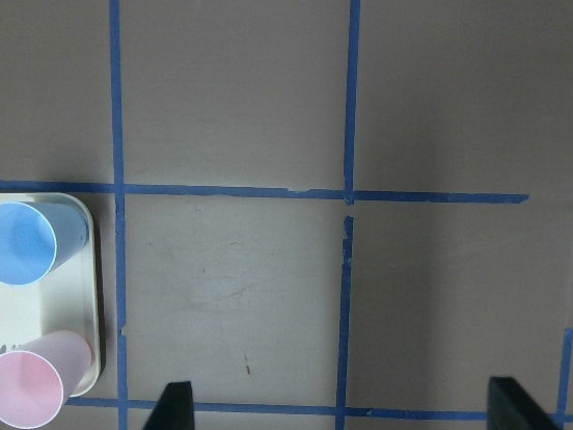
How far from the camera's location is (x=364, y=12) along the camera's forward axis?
474 mm

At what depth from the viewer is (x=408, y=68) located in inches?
18.86

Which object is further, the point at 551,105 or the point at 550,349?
the point at 550,349

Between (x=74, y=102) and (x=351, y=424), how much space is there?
0.453 meters

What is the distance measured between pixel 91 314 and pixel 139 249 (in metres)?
0.089

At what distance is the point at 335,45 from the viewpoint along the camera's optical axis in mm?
479

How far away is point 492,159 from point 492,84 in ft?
0.245

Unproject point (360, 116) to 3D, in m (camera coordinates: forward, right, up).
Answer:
(0.487, 0.075, 0.100)

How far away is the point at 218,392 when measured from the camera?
0.533 meters

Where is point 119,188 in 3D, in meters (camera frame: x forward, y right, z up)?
(0.509, -0.174, 0.028)

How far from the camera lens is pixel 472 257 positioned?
50.1 cm

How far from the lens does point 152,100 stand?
1.625 feet

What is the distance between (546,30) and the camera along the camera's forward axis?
0.468 metres

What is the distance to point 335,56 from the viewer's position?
0.481 metres

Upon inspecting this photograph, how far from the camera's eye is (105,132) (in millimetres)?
502

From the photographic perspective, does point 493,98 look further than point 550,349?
No

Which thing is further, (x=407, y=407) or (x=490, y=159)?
(x=407, y=407)

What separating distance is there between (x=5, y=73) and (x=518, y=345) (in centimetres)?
60.7

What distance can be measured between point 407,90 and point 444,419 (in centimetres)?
35.7

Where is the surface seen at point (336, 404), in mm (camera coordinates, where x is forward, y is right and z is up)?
(529, 56, -209)

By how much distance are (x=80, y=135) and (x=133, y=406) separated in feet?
0.986
